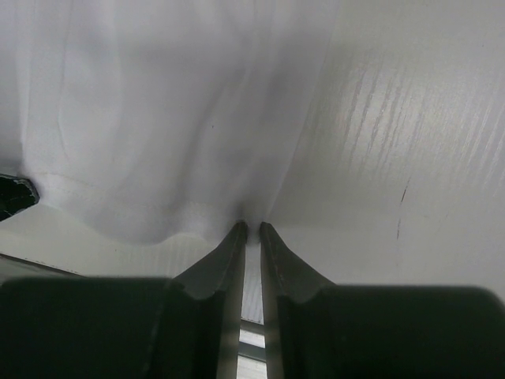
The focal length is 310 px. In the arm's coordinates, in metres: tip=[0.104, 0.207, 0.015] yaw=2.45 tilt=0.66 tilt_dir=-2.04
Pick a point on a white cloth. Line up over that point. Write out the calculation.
White cloth: at (158, 103)
Where the gripper would land: (257, 219)
Gap right in the picture ≈ -0.048 m
Gap up in the picture ≈ 0.058 m
Picture right, in the arm's axes = (cos(yaw), sin(yaw)) = (cos(2.45), sin(2.45)) = (-0.770, 0.638)
Picture up, in the arm's axes = (-sin(yaw), cos(yaw)) = (-0.638, -0.770)
Move = gap right · picture right + gap up · picture up = -0.048 · (-0.770, 0.638) + 0.058 · (-0.638, -0.770) = (0.000, -0.075) m
New position = tip + move = (0.104, 0.207) + (0.000, -0.075) = (0.104, 0.132) m
Length of the move = √(0.000² + (-0.075)²) = 0.075 m
Already lined up (within 0.02 m)? 0.075 ≥ 0.02, so no
